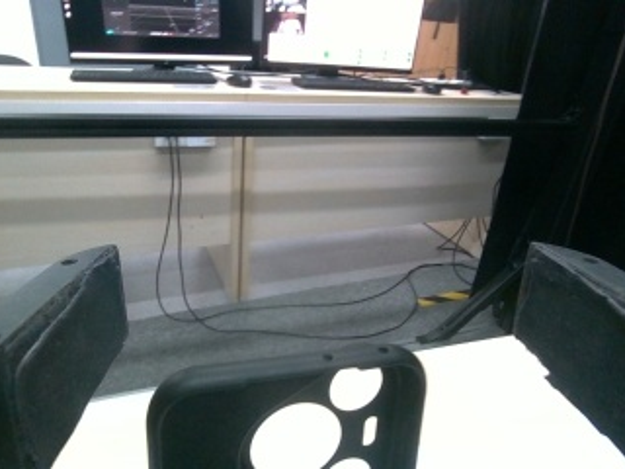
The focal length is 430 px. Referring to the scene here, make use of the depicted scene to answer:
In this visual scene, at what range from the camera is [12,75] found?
3.883 ft

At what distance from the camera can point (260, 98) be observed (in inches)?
48.94

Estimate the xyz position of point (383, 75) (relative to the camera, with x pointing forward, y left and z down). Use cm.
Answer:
(176.9, -28.9, -65.5)

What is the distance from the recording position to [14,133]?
0.704 metres

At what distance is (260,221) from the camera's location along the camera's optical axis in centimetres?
145.8

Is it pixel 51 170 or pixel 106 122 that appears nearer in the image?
pixel 106 122

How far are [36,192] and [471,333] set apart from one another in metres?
1.531

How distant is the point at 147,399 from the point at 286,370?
0.877ft

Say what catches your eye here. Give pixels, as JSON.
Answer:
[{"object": "black phone case", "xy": [284, 401]}]

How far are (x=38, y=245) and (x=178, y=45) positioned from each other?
2.553 feet

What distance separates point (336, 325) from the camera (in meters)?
1.582

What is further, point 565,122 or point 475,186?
point 475,186

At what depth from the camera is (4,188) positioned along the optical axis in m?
1.054

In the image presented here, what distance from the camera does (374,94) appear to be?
4.710 feet

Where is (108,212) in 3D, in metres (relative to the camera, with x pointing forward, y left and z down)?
(1.196, 0.599, -0.066)

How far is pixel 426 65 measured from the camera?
2068mm

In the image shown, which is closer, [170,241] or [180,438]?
[180,438]

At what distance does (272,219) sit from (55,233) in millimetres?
677
